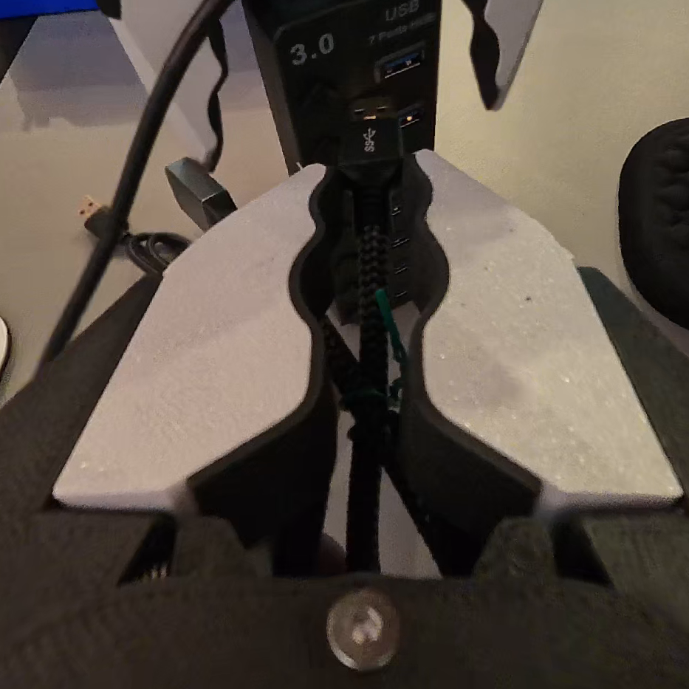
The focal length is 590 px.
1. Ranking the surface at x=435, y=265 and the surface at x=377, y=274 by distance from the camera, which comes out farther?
The surface at x=377, y=274
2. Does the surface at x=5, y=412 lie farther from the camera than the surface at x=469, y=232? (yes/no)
No
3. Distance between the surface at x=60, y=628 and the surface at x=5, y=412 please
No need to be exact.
3 centimeters
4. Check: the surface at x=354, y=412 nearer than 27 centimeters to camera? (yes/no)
Yes
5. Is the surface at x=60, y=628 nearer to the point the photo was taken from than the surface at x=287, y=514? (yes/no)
Yes
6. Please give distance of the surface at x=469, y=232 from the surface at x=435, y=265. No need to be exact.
1 centimeter
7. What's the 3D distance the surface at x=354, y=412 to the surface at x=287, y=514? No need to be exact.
3 centimeters
